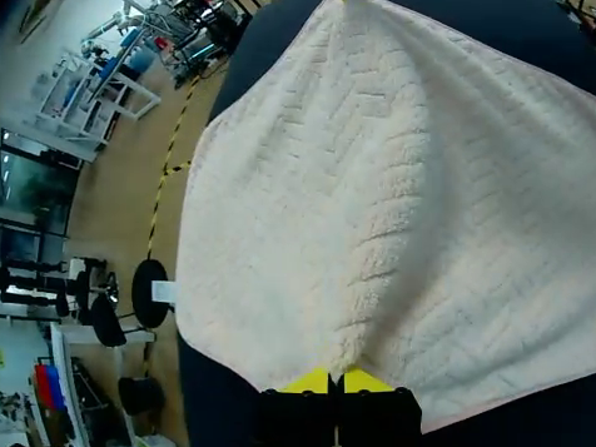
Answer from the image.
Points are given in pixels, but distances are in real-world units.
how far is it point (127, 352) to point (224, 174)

I'd say 74.3 in.

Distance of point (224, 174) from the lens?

Point (224, 174) sits about 11.9 in away.

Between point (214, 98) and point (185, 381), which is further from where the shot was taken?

Point (214, 98), by depth.

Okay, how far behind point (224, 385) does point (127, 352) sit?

46.8 in behind.

